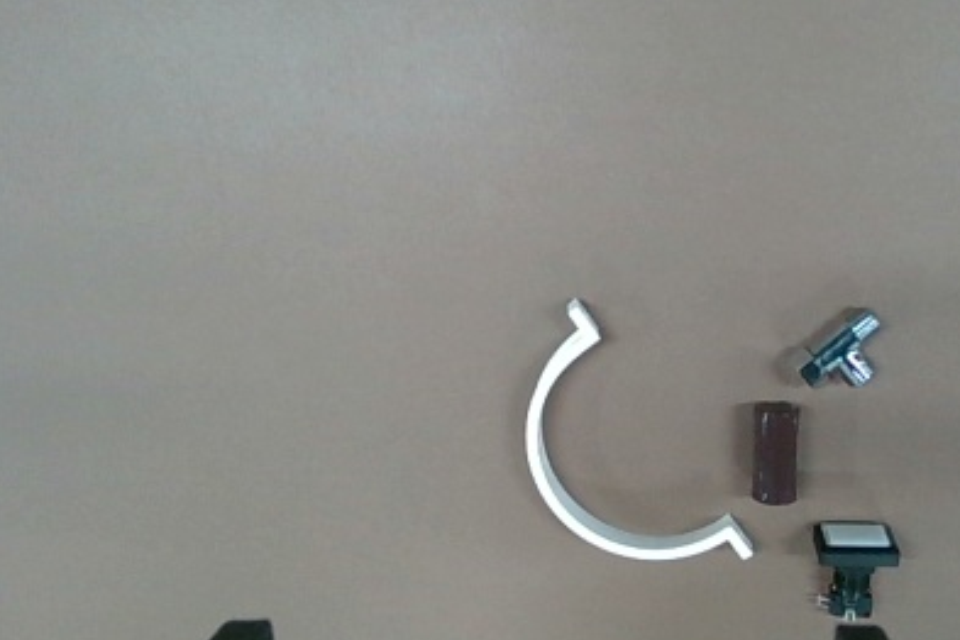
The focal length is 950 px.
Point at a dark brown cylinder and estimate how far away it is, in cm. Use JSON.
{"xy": [778, 421], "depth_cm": 59.1}
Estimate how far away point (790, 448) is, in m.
0.594
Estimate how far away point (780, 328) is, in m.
0.606
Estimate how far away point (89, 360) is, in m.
0.629
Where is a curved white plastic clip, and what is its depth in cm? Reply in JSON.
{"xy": [658, 548], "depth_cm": 61.3}
